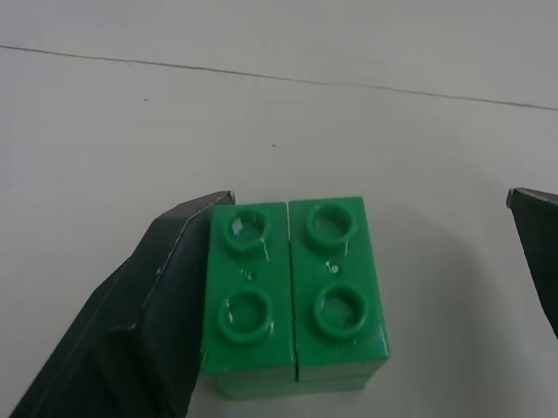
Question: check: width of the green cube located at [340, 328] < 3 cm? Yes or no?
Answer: yes

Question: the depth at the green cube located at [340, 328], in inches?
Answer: 2.9 in

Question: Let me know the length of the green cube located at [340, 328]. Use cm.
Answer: 3.7 cm

